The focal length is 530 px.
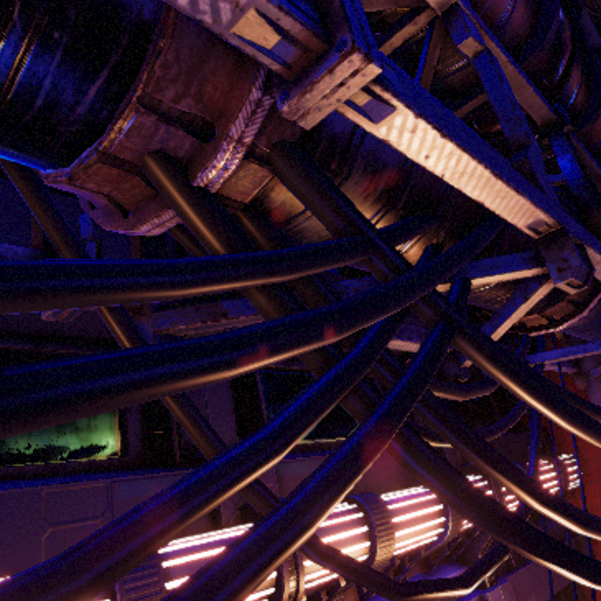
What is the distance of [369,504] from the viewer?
6485 mm

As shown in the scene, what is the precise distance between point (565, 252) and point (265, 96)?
234 centimetres

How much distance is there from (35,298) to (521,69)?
5532mm

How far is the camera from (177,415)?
9.57 ft

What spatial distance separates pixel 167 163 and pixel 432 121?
3.64 feet

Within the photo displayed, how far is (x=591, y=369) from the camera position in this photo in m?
9.30

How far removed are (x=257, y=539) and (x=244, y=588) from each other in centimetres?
13

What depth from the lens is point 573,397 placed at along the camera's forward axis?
4744 mm

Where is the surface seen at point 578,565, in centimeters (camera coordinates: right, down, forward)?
(177, 168, 339)

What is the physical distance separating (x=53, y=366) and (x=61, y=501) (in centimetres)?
416

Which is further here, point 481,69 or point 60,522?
point 60,522

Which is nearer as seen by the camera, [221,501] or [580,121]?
[221,501]

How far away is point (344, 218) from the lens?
2535mm

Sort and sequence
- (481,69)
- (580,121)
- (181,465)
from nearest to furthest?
(481,69), (181,465), (580,121)

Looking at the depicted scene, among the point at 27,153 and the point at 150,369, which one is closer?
the point at 150,369

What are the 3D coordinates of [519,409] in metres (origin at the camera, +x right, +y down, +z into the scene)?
(2.34, 1.15, 5.63)

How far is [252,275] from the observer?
6.12ft

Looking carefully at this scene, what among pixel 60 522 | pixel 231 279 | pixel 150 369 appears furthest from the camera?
pixel 60 522

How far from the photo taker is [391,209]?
3.16 metres

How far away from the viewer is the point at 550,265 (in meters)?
3.43

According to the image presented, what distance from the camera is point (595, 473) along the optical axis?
12369 millimetres

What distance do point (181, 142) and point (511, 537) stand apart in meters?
2.71

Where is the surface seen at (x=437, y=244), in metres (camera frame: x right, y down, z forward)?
(0.96, -0.40, 3.65)
